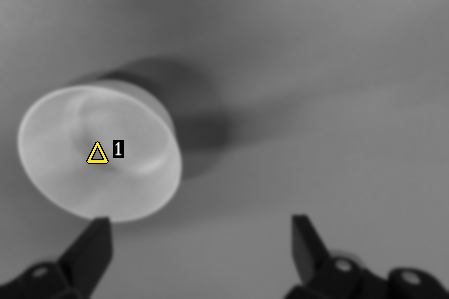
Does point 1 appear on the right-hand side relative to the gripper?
No.
